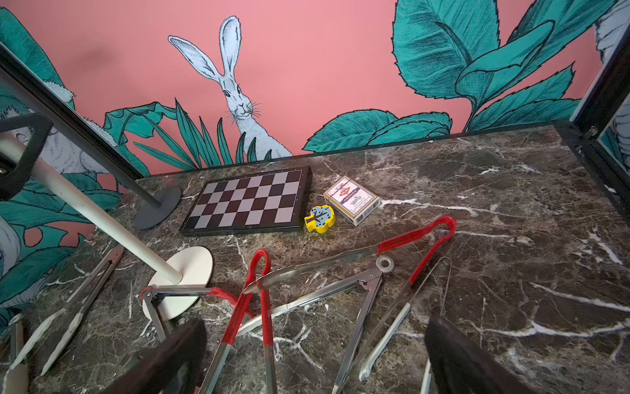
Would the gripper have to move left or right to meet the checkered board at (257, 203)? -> left
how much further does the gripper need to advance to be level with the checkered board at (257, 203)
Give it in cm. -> 34.3
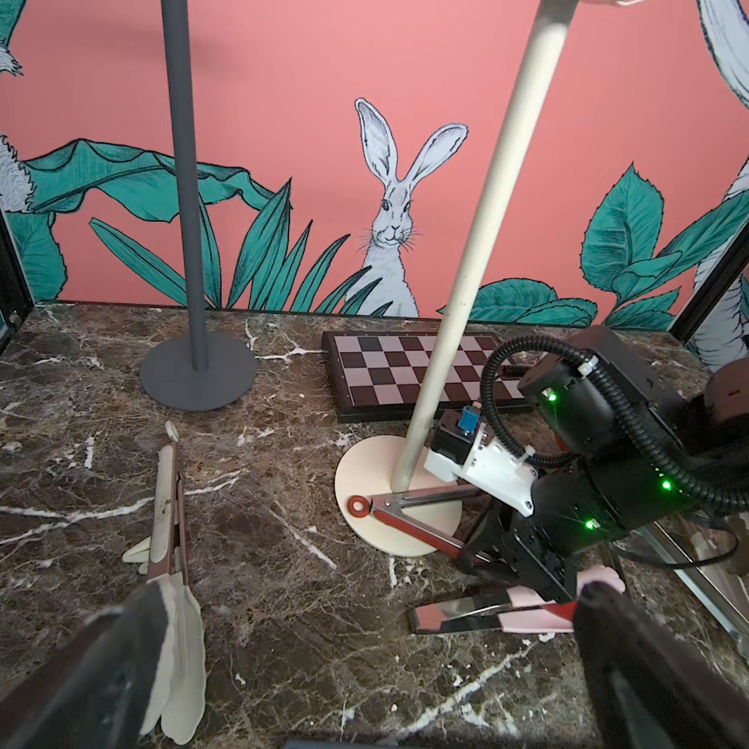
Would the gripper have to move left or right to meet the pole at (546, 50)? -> right
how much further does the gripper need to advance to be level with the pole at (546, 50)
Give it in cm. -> 21.1
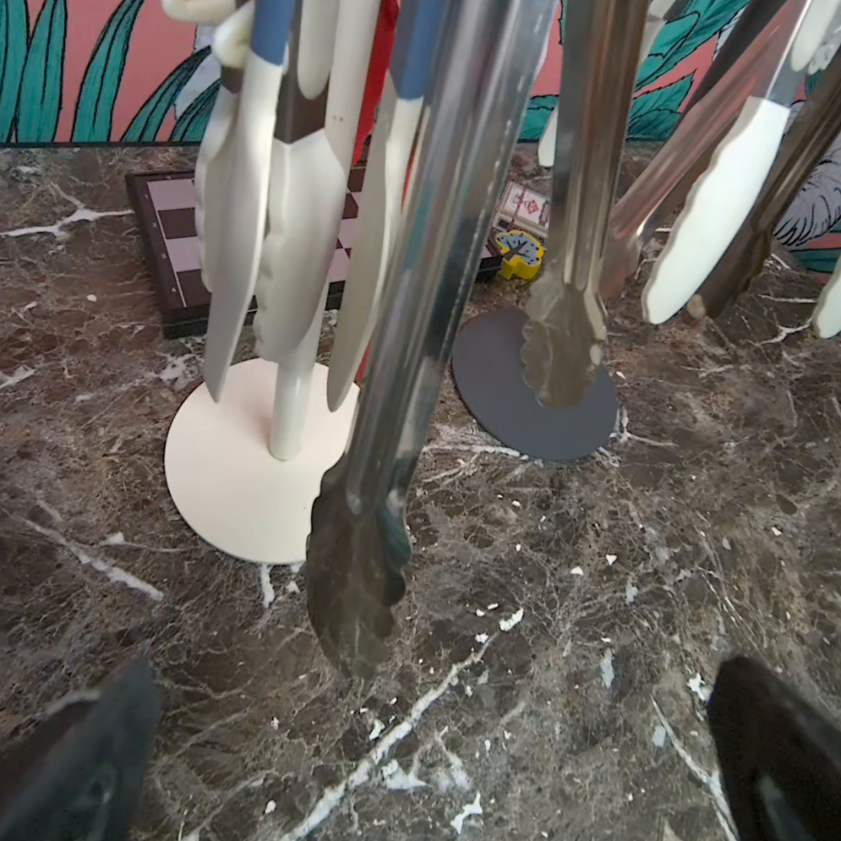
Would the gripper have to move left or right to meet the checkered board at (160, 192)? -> left
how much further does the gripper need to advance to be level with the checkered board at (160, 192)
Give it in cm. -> 38.7
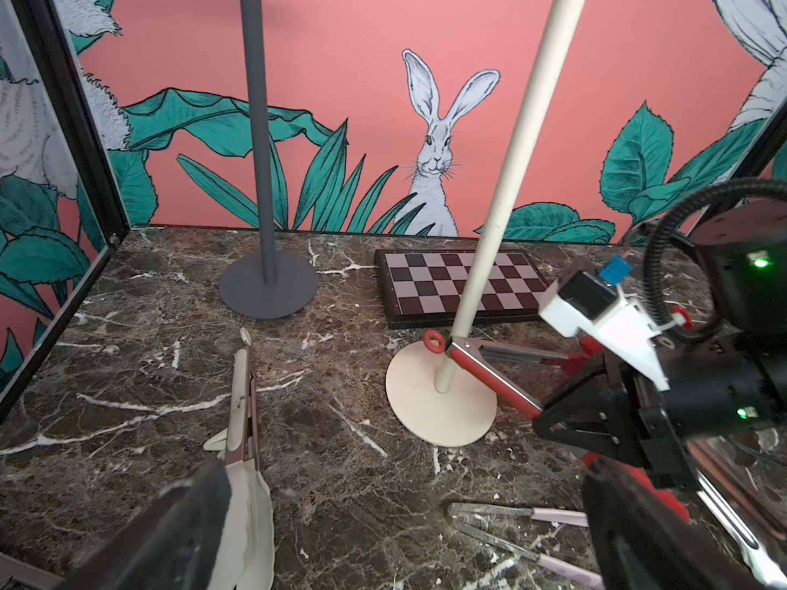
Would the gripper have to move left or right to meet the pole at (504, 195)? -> right
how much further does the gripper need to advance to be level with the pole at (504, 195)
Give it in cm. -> 22.6
